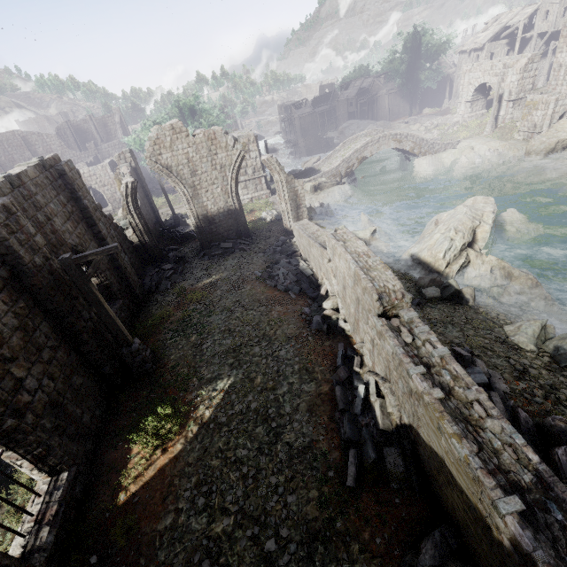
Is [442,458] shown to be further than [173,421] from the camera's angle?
No

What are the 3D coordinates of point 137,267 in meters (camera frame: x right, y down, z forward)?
(-8.53, -0.91, 16.59)

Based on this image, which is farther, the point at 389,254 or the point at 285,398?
the point at 389,254

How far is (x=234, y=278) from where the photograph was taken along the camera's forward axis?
1508 centimetres

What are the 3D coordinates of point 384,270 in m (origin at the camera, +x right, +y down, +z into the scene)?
(2.72, -0.34, 7.60)

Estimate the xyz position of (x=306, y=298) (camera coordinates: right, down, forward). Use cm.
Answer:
(99, 64, 1240)

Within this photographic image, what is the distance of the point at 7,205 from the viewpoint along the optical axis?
737cm

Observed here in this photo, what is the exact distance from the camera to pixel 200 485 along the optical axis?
6.59 m

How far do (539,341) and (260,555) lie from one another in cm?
1019

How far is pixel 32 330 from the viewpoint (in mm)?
7258

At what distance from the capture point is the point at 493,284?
1343cm

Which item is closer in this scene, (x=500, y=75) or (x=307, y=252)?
(x=307, y=252)

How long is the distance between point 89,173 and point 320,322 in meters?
36.4

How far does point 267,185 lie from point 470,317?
23245 millimetres

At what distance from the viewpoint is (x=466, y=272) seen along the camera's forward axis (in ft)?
46.6

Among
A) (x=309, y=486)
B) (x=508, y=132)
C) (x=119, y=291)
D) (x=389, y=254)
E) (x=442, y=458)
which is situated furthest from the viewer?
(x=508, y=132)

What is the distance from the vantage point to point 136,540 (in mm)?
5938

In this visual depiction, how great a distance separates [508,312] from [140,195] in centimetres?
2519

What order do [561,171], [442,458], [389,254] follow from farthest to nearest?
[561,171], [389,254], [442,458]

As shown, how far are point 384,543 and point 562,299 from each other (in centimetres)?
1387

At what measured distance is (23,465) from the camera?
6148 mm

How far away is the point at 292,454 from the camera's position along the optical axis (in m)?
6.69

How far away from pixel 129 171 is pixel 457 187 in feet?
95.3
